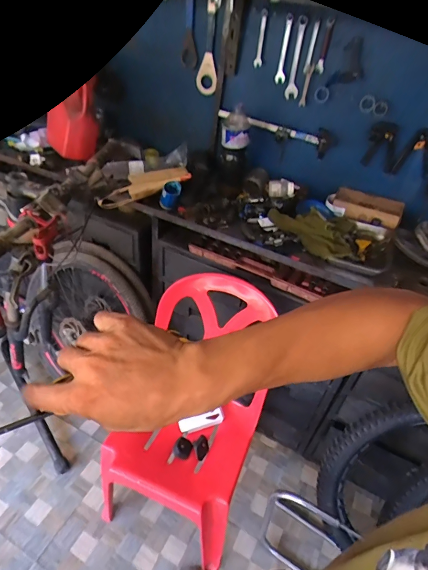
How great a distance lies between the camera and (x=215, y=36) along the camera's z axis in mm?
1192

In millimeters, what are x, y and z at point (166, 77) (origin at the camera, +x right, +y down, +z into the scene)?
(-176, -776, 1390)

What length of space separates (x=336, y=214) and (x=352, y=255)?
0.867ft

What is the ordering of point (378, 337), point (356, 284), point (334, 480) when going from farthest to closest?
point (334, 480) → point (356, 284) → point (378, 337)

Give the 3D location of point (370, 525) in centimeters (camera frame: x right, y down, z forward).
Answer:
(55.1, 84.6, 130.5)

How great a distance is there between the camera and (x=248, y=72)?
1.227 meters

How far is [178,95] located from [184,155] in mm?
215

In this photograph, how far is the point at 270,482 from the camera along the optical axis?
142.9 cm

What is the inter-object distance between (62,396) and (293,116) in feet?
3.915

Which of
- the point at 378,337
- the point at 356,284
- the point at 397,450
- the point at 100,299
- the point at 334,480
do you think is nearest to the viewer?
the point at 378,337

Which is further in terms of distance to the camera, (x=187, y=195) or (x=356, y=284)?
(x=187, y=195)

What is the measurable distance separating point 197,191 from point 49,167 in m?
0.539

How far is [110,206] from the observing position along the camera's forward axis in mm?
1180

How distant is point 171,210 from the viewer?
3.985ft

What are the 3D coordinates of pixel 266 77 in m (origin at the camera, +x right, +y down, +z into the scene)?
(0.172, -0.676, 1.208)

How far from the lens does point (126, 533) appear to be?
1.273 meters

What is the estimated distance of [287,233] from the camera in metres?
1.136

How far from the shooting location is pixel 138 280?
138.7cm

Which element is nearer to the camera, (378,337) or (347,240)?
(378,337)

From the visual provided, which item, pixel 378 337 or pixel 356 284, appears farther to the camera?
pixel 356 284

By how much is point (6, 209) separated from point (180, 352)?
655 millimetres

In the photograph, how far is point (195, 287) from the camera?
3.703 ft

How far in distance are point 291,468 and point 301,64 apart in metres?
1.451
